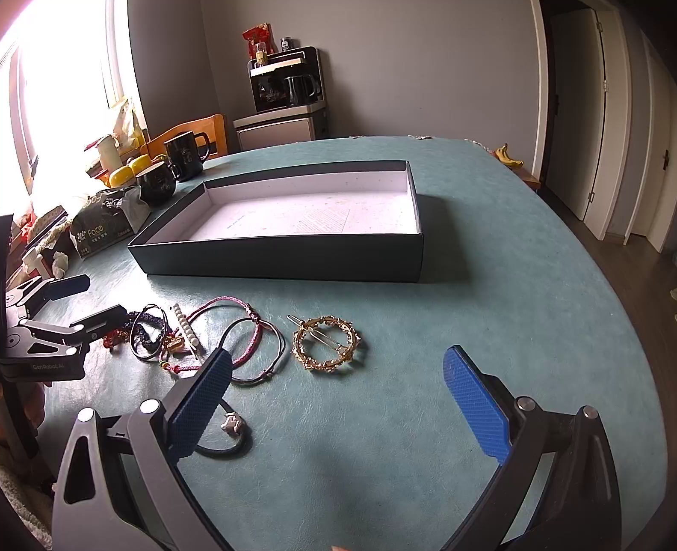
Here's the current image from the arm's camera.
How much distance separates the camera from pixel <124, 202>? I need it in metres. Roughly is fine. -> around 0.33 m
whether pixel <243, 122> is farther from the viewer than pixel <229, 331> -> yes
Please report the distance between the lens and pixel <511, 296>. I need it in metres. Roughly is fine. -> around 0.17 m
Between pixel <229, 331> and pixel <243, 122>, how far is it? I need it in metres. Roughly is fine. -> around 1.25 m
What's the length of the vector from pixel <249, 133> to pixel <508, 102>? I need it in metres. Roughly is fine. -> around 1.43 m
